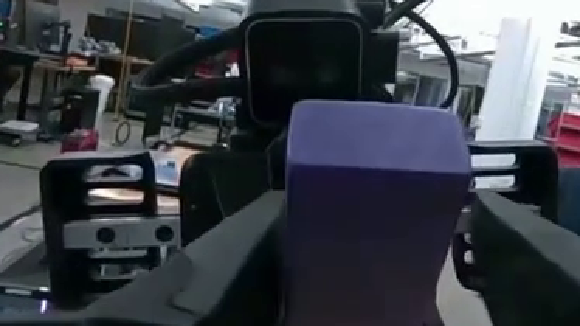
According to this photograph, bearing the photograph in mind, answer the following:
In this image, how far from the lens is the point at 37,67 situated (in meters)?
5.268

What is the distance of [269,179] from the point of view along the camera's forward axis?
16.3 cm

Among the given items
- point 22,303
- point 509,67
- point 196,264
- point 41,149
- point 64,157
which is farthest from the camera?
point 41,149

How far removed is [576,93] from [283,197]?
546.1cm

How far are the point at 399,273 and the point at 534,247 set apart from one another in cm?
2.3

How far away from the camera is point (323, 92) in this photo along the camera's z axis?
0.610 feet

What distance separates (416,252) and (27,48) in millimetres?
5805

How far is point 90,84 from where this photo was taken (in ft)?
16.879

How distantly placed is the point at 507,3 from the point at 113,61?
3985 mm

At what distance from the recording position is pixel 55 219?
0.570 feet

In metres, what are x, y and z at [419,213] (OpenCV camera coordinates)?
(0.021, 0.008, 0.080)

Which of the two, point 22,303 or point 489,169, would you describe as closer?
point 489,169

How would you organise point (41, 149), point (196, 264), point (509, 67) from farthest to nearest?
point (41, 149) > point (509, 67) > point (196, 264)

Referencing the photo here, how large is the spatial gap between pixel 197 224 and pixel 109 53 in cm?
556.9

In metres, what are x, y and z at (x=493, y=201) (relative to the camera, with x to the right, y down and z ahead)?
(0.040, 0.008, 0.096)

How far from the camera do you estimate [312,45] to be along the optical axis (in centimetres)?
17.8

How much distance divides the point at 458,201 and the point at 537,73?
4.909m

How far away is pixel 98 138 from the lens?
16.827ft

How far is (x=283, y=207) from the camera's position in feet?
0.319

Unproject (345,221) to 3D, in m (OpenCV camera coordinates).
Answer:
(0.009, 0.009, 0.082)

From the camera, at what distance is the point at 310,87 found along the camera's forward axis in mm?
185

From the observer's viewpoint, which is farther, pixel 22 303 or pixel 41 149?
pixel 41 149

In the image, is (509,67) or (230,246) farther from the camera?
(509,67)
